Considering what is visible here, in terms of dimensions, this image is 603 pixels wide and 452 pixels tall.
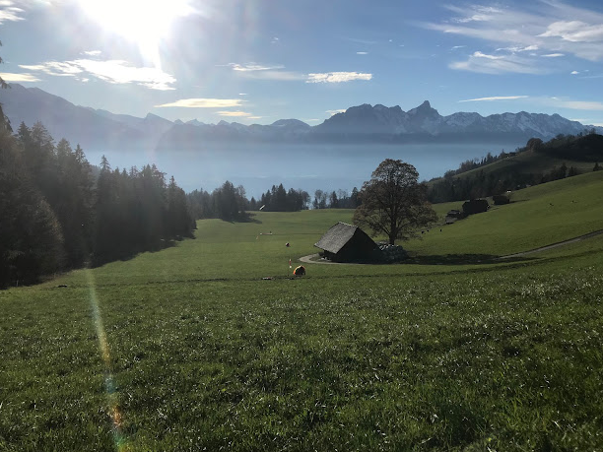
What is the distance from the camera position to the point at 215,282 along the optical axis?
39.6m

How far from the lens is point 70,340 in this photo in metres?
14.5

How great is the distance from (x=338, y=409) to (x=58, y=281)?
47.0 meters

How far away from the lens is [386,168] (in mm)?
59665

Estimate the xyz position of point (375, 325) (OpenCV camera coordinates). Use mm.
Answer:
(2688, 3599, 13212)

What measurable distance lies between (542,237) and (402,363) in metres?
54.9

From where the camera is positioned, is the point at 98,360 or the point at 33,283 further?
the point at 33,283

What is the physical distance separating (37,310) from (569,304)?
27.2 m

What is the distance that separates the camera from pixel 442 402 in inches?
275

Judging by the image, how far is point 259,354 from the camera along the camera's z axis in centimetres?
1095

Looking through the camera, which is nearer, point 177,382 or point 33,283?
point 177,382

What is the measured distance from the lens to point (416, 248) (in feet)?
212

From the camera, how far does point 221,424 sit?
7.03 metres

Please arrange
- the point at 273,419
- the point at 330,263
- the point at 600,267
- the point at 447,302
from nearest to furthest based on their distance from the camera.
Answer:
the point at 273,419 → the point at 447,302 → the point at 600,267 → the point at 330,263

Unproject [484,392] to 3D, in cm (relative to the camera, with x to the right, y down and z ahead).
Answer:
(356, 324, 716)

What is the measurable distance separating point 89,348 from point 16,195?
39.2 m

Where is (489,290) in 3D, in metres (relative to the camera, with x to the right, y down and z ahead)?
(8.79, 3.05, 17.17)

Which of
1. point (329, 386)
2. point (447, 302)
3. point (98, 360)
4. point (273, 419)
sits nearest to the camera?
point (273, 419)

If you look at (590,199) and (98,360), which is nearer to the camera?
(98,360)

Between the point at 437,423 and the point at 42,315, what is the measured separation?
22.6 m

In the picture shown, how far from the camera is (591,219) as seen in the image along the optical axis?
5676 cm

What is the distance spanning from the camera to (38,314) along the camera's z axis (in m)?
21.1

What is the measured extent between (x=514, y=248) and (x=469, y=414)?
53.4 metres
